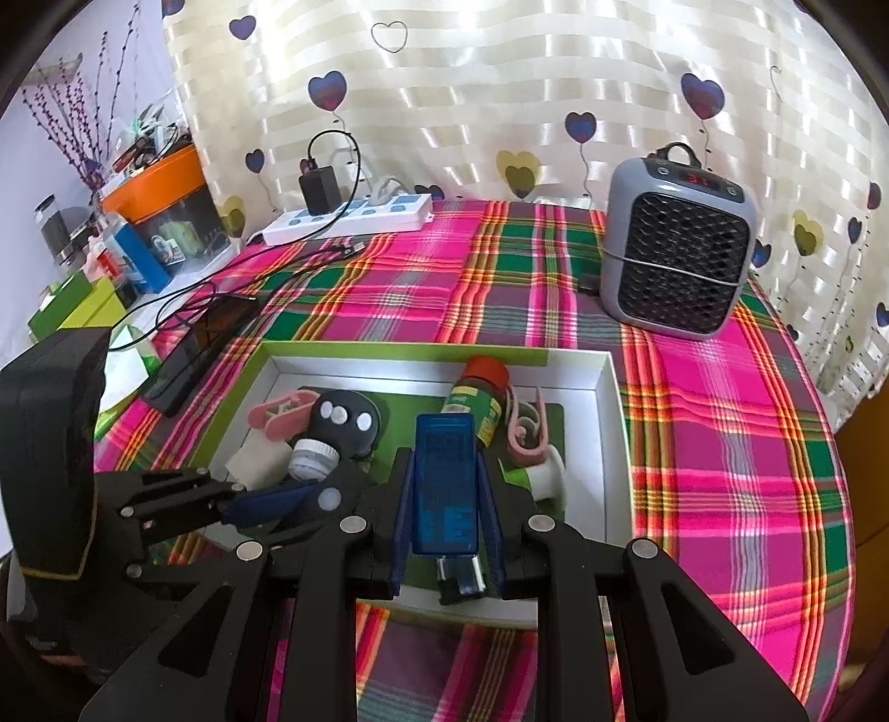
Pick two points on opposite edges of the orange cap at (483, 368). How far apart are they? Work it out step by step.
Physical span ≈ 2.6 cm
Endpoints: (467, 362), (509, 379)
Span in the image = √((509 − 467)² + (379 − 362)²) = 45 px
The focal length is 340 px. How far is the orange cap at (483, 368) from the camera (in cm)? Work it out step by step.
Distance from the camera = focal length × physical span / span in the image = 340 × 2.6 / 45 = 19.6 cm
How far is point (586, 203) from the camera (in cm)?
40.9
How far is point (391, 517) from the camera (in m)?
0.08
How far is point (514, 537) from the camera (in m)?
0.07
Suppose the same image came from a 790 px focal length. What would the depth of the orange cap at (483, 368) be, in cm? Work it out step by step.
Distance from the camera = focal length × physical span / span in the image = 790 × 2.6 / 45 = 45.6 cm
